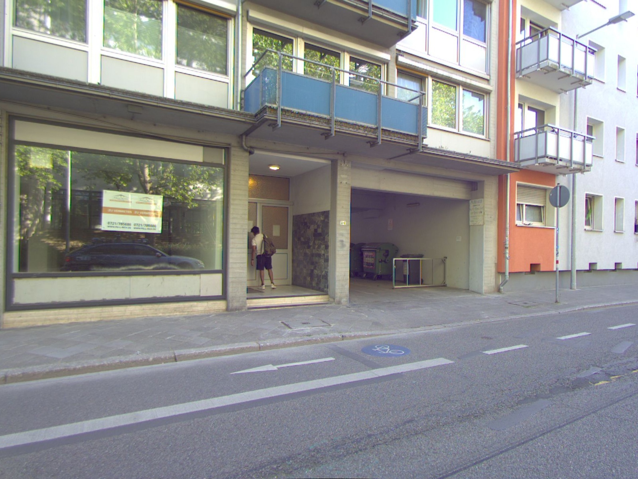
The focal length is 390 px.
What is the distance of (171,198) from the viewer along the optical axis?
15.5m

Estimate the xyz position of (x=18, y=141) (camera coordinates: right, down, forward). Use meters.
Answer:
(-4.97, -1.55, 6.73)

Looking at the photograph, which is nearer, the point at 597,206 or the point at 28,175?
the point at 28,175

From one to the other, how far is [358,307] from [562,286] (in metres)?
8.77

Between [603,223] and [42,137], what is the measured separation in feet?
58.4

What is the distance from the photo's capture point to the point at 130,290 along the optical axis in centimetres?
751

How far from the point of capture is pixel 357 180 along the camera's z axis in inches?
409

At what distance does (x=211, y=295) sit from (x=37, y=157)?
3.81m

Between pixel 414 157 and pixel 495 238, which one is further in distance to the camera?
pixel 495 238

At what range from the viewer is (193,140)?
312 inches

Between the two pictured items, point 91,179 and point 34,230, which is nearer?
point 34,230

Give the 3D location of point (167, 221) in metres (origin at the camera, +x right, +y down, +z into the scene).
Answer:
(-6.42, -0.74, 16.94)

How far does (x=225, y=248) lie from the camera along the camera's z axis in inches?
327

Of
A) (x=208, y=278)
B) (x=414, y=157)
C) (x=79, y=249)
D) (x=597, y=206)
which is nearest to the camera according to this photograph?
(x=208, y=278)

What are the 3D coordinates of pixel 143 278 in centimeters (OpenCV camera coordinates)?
(-332, 71, 760)

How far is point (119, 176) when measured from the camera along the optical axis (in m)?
12.7

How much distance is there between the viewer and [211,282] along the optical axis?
8206 mm

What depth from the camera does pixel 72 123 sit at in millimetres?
7021

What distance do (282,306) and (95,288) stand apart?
3.53 m

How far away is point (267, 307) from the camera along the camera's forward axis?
8523 mm

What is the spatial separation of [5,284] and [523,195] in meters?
13.9

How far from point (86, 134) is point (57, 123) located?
43cm

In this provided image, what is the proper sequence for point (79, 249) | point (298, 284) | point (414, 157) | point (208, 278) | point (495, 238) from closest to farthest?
point (208, 278) → point (414, 157) → point (298, 284) → point (495, 238) → point (79, 249)
